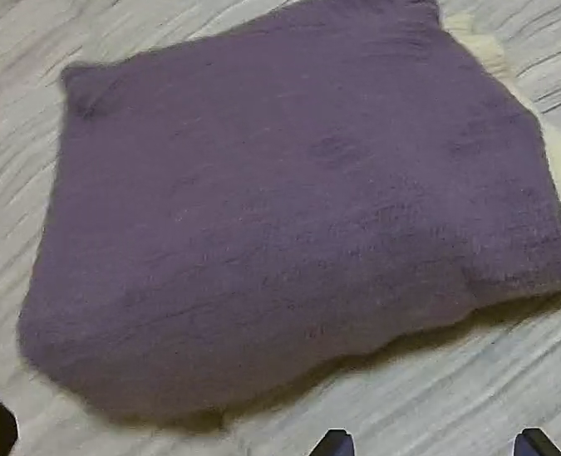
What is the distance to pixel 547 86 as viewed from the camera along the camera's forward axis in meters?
0.307

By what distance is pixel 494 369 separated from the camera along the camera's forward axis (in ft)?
0.773

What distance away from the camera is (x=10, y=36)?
0.541 m

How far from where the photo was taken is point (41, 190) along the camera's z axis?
38.3 centimetres

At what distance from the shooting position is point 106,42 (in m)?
0.454

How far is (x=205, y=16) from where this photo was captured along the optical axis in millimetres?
421
